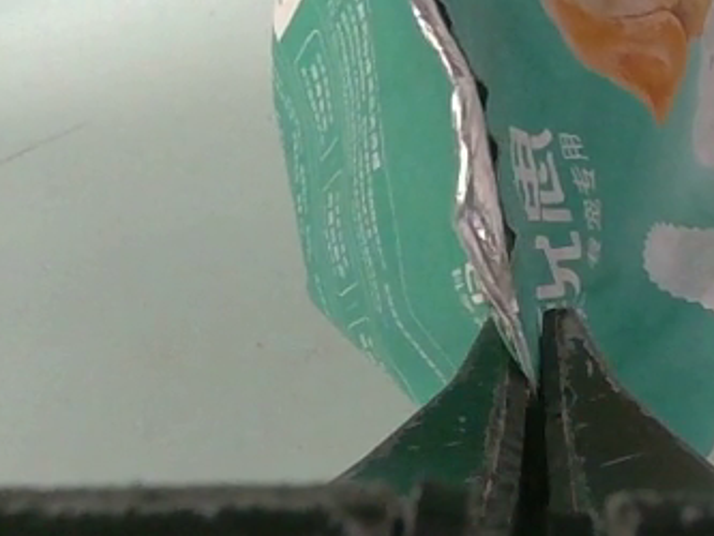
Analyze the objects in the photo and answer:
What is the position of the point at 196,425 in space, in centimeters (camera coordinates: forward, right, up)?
(48.6, -7.6, -7.7)

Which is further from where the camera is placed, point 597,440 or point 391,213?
point 391,213

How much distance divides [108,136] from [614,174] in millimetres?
369

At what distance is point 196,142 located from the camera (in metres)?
0.505

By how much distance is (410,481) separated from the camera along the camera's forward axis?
8.3 cm

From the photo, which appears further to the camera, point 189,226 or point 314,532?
point 189,226

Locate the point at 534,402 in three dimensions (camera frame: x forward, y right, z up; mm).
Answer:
(103, 20, -15)

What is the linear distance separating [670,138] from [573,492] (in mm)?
164

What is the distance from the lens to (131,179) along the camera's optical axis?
1.669ft

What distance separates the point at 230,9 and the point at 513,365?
434 mm

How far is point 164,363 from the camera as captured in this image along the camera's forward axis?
0.493 meters

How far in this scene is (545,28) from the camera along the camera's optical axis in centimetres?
19.0

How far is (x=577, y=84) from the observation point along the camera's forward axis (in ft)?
0.638

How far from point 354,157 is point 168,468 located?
299 millimetres

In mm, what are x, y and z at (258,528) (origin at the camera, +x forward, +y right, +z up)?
(36, -3, -10)

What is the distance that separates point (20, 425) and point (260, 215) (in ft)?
0.512

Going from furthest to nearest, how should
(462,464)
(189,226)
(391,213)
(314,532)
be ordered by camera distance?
(189,226)
(391,213)
(462,464)
(314,532)

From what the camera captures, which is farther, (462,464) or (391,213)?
(391,213)

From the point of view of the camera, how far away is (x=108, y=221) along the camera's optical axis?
20.00 inches

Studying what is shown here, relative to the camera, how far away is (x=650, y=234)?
0.205 metres

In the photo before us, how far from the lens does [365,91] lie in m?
0.217

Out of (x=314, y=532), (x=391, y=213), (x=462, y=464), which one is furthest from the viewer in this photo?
(x=391, y=213)

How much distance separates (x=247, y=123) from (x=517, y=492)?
0.434 meters
